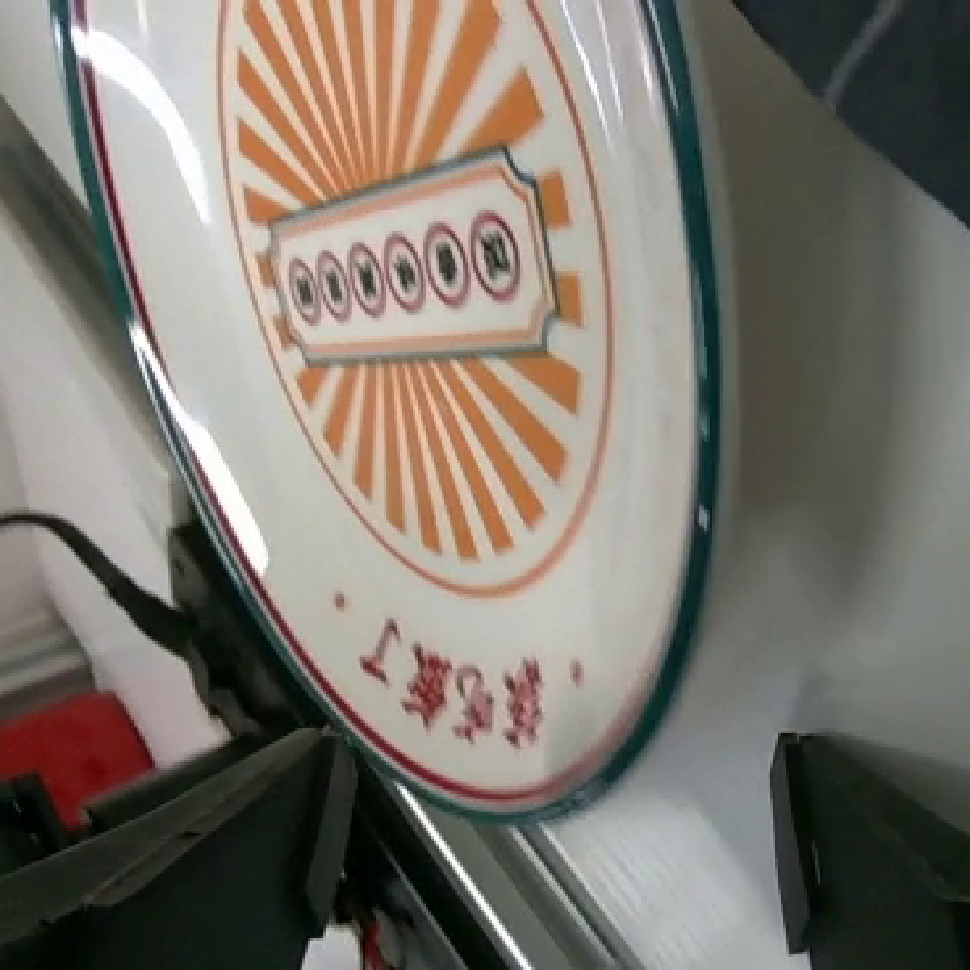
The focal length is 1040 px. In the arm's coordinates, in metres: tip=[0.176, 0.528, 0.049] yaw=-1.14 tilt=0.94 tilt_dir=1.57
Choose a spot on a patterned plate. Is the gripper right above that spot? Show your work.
Patterned plate: at (403, 230)
Spot straight below the gripper: (604, 734)
Gap right in the picture ≈ -0.069 m
Gap up in the picture ≈ 0.060 m
Picture right, in the arm's axes = (cos(yaw), sin(yaw)) = (cos(-1.14), sin(-1.14)) = (0.418, -0.909)
Picture up, in the arm's axes = (-sin(yaw), cos(yaw)) = (0.909, 0.418)
Move = gap right × picture right + gap up × picture up = -0.069 × (0.418, -0.909) + 0.060 × (0.909, 0.418) = (0.026, 0.088) m
Target = tip + move = (0.176, 0.528) + (0.026, 0.088) = (0.202, 0.616) m
Length of the move = √(0.026² + 0.088²) = 0.092 m
Lined up (within 0.02 m)? 0.092 ≥ 0.02, so no
